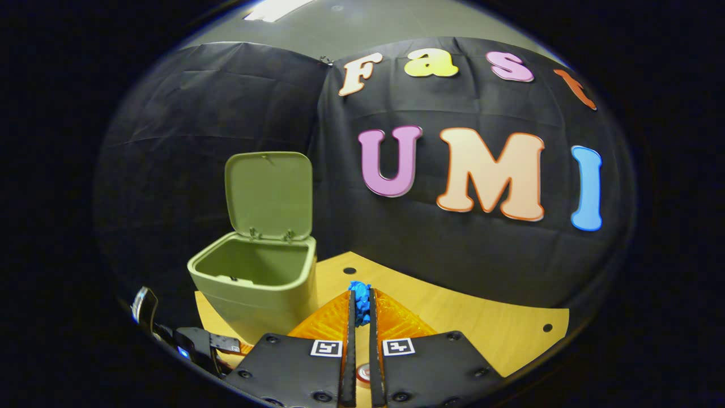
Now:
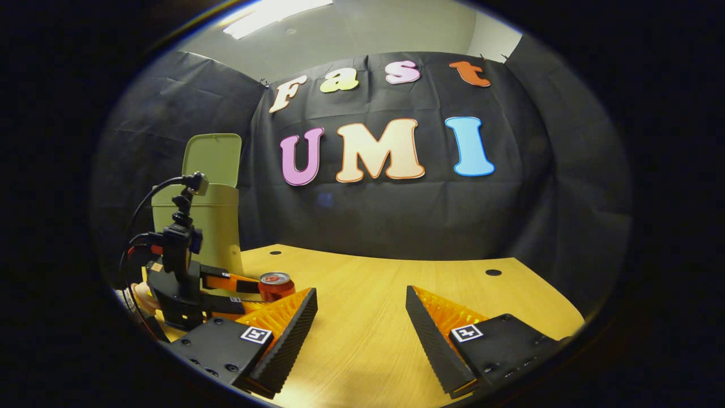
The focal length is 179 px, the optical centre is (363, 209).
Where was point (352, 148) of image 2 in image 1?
[461, 164]
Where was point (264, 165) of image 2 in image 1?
[338, 161]
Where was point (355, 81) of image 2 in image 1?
[454, 67]
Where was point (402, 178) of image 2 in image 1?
[519, 218]
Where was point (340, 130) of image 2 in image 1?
[444, 134]
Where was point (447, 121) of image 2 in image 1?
[574, 150]
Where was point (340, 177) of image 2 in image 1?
[442, 201]
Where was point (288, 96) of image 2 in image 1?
[361, 77]
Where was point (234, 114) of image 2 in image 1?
[295, 97]
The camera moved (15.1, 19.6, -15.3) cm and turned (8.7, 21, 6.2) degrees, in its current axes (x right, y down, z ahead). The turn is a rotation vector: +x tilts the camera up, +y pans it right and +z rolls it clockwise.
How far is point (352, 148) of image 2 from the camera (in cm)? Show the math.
In image 1: (461, 164)
Lens distortion: too large to triangulate
Depth ≈ 75.2 cm
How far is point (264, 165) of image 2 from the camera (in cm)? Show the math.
In image 1: (338, 161)
Lens distortion: too large to triangulate
Depth ≈ 97.0 cm
